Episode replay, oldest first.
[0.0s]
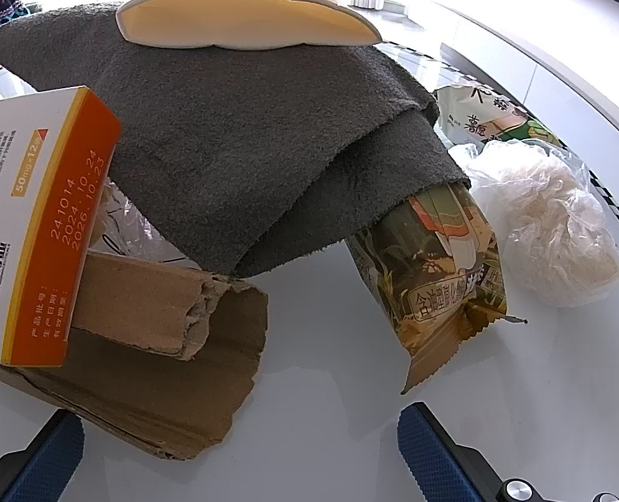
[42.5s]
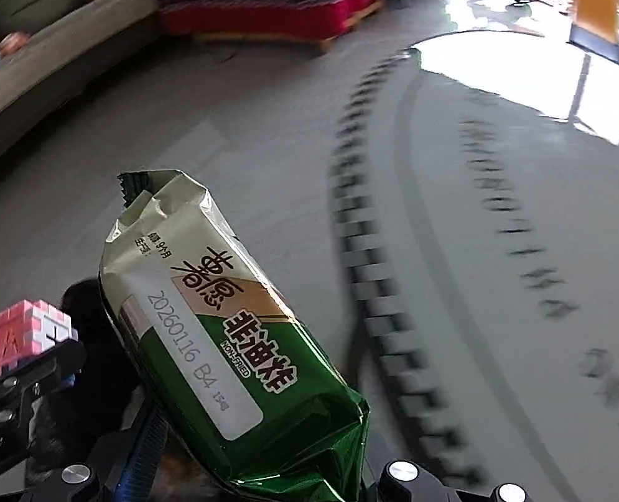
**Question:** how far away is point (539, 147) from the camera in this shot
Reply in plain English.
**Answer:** The range from the camera to point (539, 147) is 31 centimetres.

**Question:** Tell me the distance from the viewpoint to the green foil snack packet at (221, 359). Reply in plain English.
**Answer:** The camera is separated from the green foil snack packet at (221, 359) by 8 centimetres.

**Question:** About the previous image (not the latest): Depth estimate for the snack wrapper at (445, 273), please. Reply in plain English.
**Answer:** The distance from the camera to the snack wrapper at (445, 273) is 9 centimetres.

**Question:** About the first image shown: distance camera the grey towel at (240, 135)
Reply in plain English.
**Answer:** Along the camera's viewing axis, the grey towel at (240, 135) is 9 centimetres out.

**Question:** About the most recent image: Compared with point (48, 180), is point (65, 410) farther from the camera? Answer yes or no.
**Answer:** No.

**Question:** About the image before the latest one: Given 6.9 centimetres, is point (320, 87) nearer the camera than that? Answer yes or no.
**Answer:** No.

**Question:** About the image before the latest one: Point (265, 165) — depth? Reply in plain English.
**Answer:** The z-distance from the camera to point (265, 165) is 8 centimetres.

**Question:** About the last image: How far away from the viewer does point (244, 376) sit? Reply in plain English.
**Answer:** Point (244, 376) appears at a camera distance of 8 centimetres.

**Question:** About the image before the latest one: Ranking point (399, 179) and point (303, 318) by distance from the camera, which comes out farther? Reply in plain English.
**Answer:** Comparing how far point (399, 179) and point (303, 318) are from the camera, the farther is point (303, 318).

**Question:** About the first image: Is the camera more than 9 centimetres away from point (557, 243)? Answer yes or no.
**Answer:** Yes.

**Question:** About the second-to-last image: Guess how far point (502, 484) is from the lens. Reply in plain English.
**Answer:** The camera is separated from point (502, 484) by 7 centimetres.

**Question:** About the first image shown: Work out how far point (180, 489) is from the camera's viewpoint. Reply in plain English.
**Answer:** Point (180, 489) has a depth from the camera of 8 centimetres.

